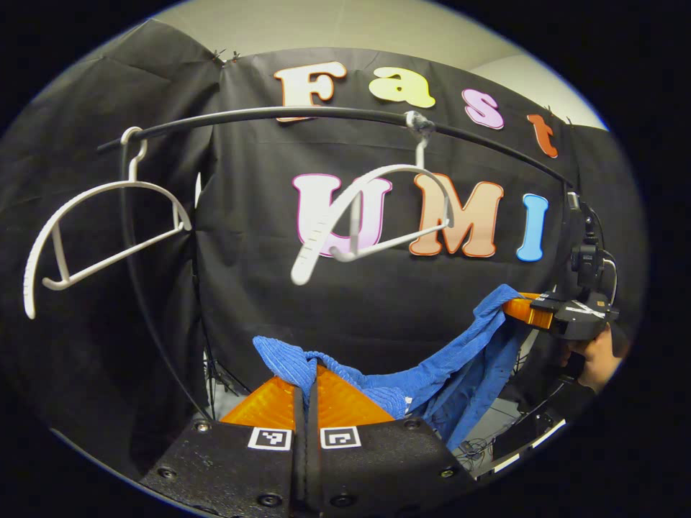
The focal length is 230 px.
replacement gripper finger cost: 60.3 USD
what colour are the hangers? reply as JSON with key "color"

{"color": "white"}

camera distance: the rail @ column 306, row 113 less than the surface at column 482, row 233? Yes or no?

Yes

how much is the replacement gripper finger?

60.3 USD

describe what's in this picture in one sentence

A fisheye wrist view of a gripper with orange fingers holding a blue garment, with another hand-held gripper at the right holding it too, below two white hangers on a black rod and coloured letters reading "Fast UMI" on a black backdrop.

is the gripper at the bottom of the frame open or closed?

It's closed, or nearly so, pinching the blue cloth.

